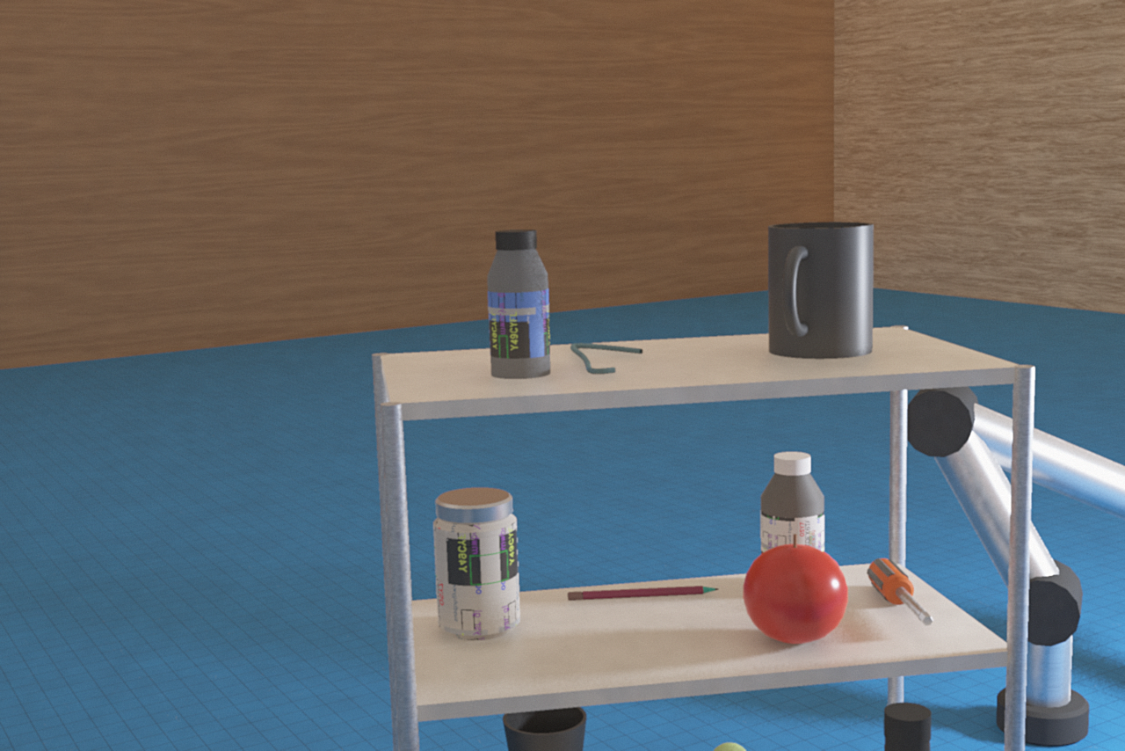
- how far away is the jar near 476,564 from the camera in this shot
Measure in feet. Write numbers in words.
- Three feet
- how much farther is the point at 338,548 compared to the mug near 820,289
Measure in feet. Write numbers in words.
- Four feet
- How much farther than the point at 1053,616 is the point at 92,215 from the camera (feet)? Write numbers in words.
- Nine feet
